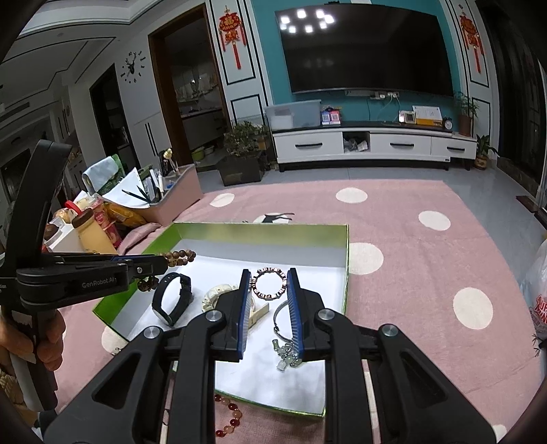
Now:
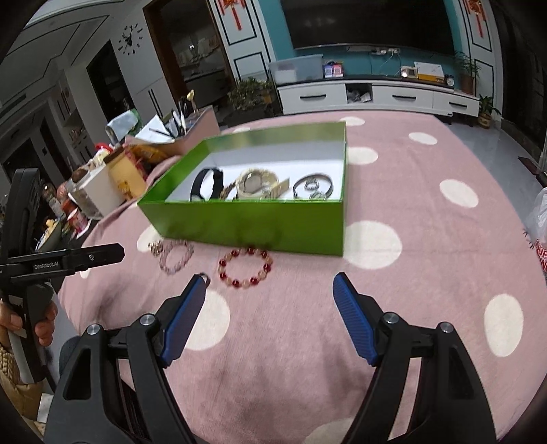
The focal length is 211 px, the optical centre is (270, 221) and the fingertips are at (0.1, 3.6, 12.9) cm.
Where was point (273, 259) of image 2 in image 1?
[242, 413]
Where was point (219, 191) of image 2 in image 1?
[187, 300]
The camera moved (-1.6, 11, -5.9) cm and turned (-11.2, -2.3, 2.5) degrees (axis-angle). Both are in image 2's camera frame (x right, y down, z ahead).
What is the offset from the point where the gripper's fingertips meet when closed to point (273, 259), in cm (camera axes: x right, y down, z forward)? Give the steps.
Same point in image 1: (242, 413)
Lens distortion: too large to triangulate
Depth ~ 22.7 cm
Right of the camera = (x - centre x) * depth / focal length = (273 - 270) * 22.7 / 211 = 0.3 cm
Down from the camera = (y - centre y) * depth / focal length = (259 - 221) * 22.7 / 211 = 4.1 cm
From the fingertips = (right, down, depth) - fingertips = (0.3, 4.1, 22.7) - (0.1, 3.6, 12.9) = (0.2, 0.5, 9.8) cm
Between the fingers? no
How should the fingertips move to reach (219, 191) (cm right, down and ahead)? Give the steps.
Same point in image 1: (187, 300)
Lens distortion: too large to triangulate
Depth ~ 33.9 cm
Right of the camera ~ -8.4 cm
Down from the camera ~ -4.9 cm
From the fingertips = (right, down, depth) - fingertips = (-8.4, -4.9, 33.9) - (0.1, 3.6, 12.9) = (-8.5, -8.5, 21.0) cm
Between the fingers? no
